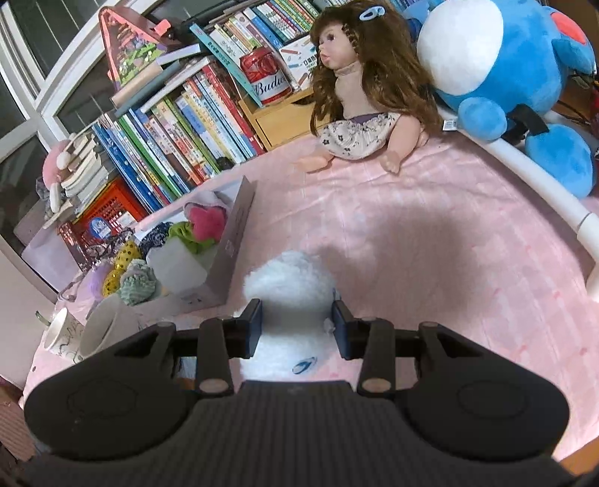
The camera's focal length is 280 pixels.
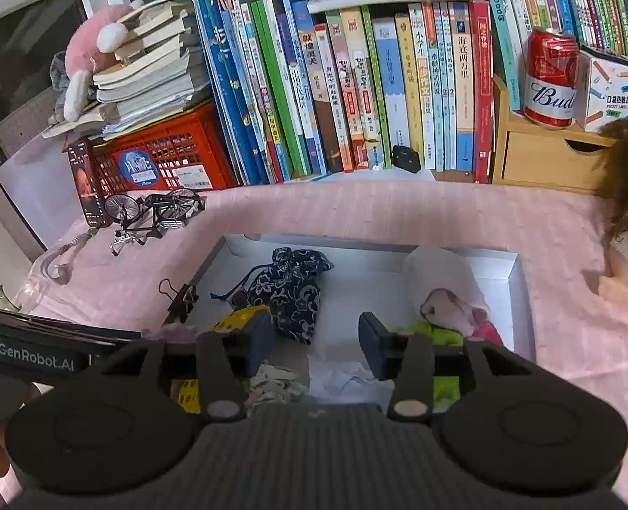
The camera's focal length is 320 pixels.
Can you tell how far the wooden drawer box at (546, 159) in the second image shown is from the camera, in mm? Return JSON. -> {"result_mm": 309}
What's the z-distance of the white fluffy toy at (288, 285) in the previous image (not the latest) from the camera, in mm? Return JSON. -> {"result_mm": 139}
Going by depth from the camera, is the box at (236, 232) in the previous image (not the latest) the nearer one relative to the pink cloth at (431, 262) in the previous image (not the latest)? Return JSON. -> {"result": false}
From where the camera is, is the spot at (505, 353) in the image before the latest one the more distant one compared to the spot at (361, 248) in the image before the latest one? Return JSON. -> {"result": false}
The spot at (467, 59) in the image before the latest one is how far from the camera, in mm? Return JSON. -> {"result_mm": 183}
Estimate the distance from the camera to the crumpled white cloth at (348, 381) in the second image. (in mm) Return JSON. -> {"result_mm": 197}
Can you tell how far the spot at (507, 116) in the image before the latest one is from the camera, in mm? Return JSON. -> {"result_mm": 176}
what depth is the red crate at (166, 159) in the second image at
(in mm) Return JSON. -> {"result_mm": 458}
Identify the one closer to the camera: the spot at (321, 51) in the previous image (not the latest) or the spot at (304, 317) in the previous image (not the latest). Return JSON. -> {"result": "spot at (304, 317) in the previous image (not the latest)"}
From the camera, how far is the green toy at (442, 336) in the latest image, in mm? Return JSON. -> {"result_mm": 201}
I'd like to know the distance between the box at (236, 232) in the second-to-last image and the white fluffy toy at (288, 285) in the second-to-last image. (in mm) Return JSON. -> {"result_mm": 232}
